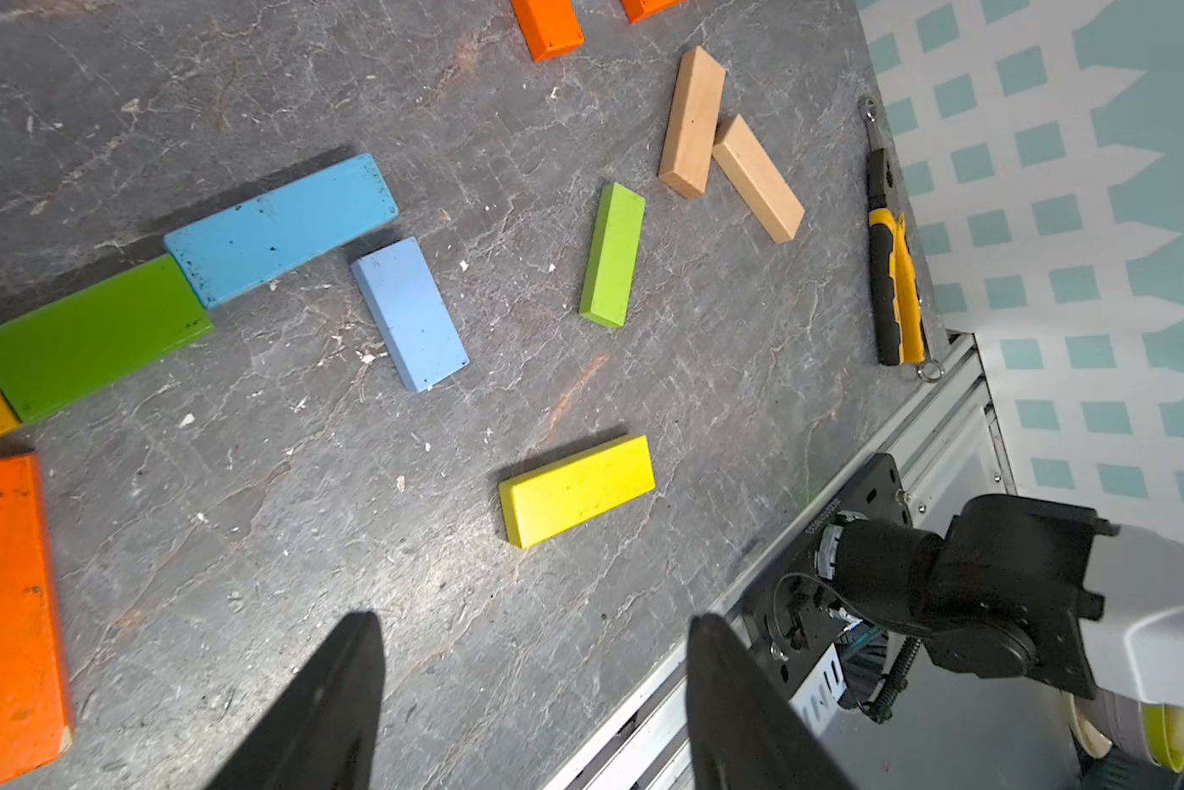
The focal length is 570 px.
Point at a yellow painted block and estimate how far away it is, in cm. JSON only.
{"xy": [565, 493], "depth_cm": 28.3}
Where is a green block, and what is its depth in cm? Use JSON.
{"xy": [94, 336], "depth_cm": 19.1}
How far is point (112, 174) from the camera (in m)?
0.210
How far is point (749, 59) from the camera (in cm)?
42.6
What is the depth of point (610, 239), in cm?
32.0
